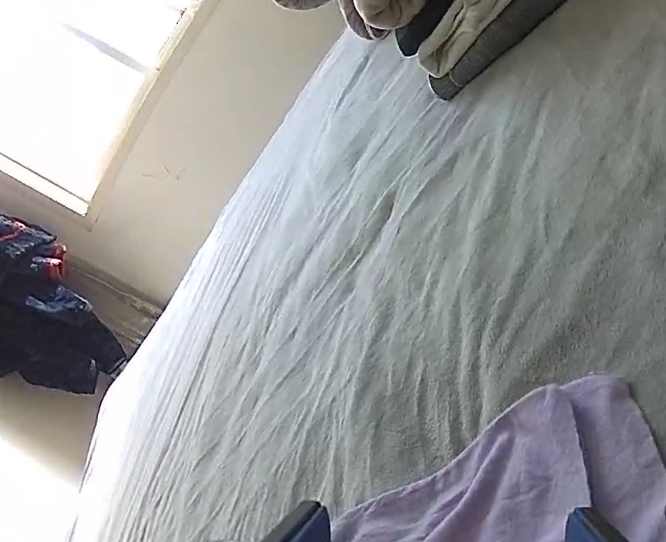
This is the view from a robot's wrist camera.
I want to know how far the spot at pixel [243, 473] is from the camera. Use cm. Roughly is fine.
50 centimeters
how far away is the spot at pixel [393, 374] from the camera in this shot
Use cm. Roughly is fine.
34 centimeters
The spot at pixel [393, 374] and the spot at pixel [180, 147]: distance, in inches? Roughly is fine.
101 inches
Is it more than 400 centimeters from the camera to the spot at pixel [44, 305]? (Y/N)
N
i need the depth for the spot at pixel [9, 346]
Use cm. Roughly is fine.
254 centimeters
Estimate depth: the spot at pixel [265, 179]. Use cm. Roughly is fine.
130 centimeters
